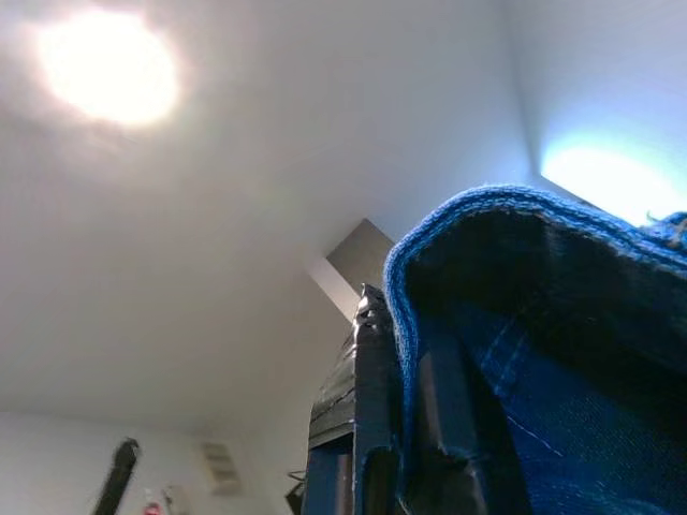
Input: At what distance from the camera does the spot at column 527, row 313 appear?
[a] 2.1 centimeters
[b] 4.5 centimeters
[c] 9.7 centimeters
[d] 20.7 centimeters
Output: [c] 9.7 centimeters
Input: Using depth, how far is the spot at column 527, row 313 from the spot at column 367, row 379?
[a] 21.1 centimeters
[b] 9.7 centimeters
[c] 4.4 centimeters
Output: [c] 4.4 centimeters
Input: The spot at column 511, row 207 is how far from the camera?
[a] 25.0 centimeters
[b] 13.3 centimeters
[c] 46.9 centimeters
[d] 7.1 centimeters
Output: [d] 7.1 centimeters
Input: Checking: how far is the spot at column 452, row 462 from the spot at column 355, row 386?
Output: 1.9 centimeters.
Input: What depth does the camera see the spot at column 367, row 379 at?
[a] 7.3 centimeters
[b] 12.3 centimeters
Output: [a] 7.3 centimeters
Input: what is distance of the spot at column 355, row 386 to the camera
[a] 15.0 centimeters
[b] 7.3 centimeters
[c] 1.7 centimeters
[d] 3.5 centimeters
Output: [b] 7.3 centimeters
